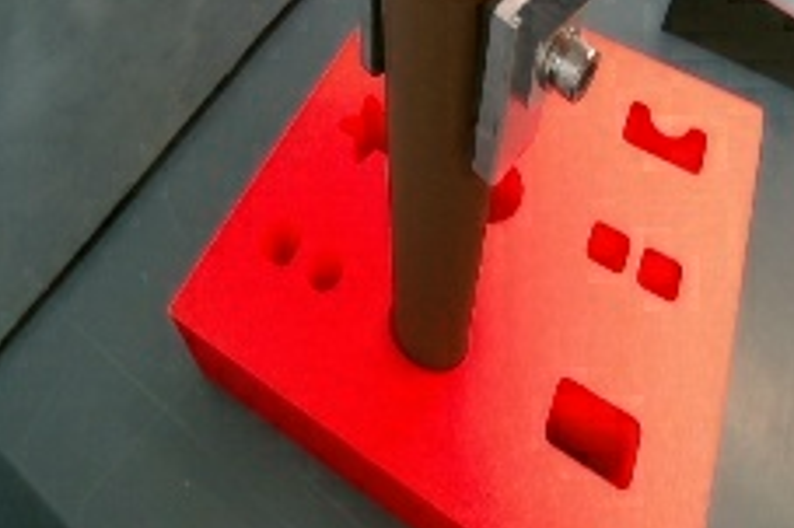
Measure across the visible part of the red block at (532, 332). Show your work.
Real size ≈ 24.1 cm
Edge pixels: (186, 283), (727, 360)
Size in pixels = √((727 − 186)² + (360 − 283)²) = 546 px
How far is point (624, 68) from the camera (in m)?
0.315
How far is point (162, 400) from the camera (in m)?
0.277
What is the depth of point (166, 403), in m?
0.276
